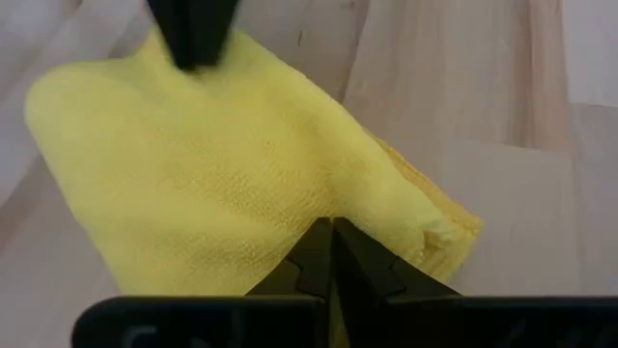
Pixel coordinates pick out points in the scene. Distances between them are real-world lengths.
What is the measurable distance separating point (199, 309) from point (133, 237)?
0.302 feet

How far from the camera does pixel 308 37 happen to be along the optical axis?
0.519 ft

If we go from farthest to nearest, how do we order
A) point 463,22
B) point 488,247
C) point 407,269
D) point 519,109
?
point 463,22 > point 519,109 > point 488,247 > point 407,269

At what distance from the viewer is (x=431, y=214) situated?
3.94 inches

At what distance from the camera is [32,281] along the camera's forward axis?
0.12 m

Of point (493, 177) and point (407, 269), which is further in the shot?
point (493, 177)

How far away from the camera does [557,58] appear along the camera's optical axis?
136 millimetres

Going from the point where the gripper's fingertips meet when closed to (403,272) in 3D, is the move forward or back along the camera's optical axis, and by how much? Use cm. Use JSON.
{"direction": "back", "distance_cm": 4.2}

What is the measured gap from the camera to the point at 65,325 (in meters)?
0.11

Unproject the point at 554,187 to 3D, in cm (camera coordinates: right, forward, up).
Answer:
(9.1, 11.4, -0.4)

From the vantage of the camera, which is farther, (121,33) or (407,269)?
(121,33)

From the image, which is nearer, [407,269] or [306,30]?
[407,269]

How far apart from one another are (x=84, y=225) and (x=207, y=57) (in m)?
0.08

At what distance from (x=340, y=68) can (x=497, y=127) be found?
0.237ft

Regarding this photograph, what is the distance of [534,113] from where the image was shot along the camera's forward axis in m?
0.13

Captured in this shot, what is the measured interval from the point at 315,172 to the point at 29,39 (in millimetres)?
197

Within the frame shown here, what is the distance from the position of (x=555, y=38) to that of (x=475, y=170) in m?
0.08

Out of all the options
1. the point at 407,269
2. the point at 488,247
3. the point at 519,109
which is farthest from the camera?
the point at 519,109

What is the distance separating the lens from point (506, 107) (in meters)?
0.13

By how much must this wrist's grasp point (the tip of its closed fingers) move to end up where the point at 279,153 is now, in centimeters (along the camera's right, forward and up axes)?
(-2.0, 0.6, 2.7)

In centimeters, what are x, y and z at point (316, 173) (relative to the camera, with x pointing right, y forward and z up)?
(0.4, 11.2, 0.1)

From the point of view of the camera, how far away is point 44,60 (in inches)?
6.83

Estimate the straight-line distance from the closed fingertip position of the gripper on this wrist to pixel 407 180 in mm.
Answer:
29

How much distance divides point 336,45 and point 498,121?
3.18 inches

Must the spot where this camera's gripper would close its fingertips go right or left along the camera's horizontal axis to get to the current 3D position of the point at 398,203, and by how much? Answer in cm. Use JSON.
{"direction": "right", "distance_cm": 1.9}

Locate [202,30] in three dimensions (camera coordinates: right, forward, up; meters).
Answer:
(-0.039, 0.116, 0.054)

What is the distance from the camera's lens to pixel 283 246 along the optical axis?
106 mm
